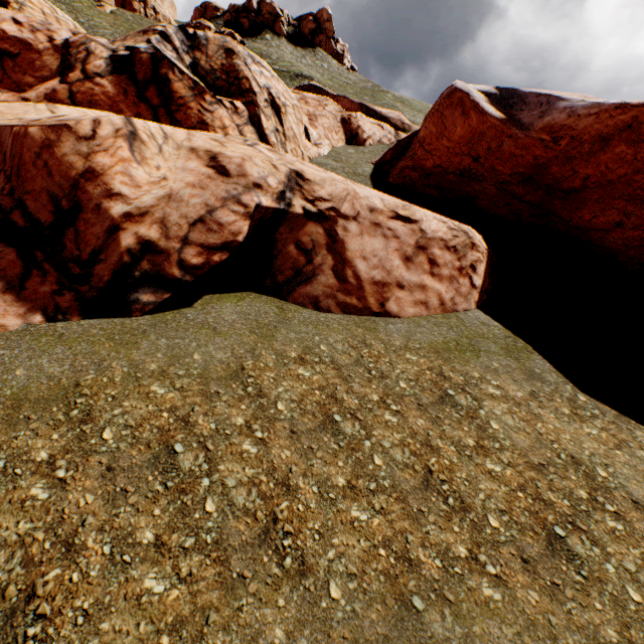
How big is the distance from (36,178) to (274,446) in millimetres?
7689

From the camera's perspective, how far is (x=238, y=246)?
8.48 m

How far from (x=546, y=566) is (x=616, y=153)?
1537 centimetres

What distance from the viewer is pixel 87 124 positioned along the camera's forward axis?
7.34 meters

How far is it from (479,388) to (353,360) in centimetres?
318

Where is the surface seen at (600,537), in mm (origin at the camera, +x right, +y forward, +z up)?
(4854, 5617, -3765)

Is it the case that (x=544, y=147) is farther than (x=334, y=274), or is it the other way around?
(x=544, y=147)

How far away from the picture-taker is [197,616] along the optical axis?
4.02m

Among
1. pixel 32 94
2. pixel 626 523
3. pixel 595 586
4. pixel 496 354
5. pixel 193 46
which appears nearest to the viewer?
pixel 595 586

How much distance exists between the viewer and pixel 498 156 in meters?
15.9

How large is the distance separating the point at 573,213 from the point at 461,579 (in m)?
16.7

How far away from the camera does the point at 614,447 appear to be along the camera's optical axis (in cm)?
716

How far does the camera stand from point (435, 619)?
14.5 ft

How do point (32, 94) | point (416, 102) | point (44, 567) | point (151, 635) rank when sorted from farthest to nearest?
point (416, 102) > point (32, 94) > point (44, 567) > point (151, 635)

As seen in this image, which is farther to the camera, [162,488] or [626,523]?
[626,523]

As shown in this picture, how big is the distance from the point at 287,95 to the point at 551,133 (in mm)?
15925

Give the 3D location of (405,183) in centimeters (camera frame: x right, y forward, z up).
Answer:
(522, 2023, 869)

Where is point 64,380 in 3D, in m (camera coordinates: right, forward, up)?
(-4.74, 5.94, -1.09)

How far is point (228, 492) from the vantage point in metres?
5.14

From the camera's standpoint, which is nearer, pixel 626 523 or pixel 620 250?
pixel 626 523

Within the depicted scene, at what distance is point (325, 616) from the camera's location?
13.9 feet

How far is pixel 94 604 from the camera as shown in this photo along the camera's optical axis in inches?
155

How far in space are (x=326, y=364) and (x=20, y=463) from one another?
5599mm
